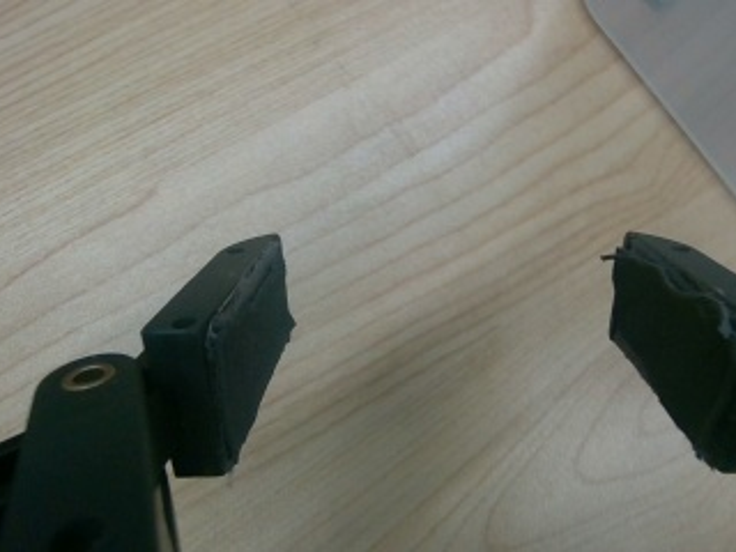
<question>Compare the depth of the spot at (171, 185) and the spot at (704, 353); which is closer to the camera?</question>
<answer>the spot at (704, 353)</answer>
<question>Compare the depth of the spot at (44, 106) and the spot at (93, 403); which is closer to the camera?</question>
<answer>the spot at (93, 403)</answer>
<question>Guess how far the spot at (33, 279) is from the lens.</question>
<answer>approximately 144 millimeters</answer>
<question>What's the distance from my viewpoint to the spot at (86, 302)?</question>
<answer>approximately 142 millimeters</answer>
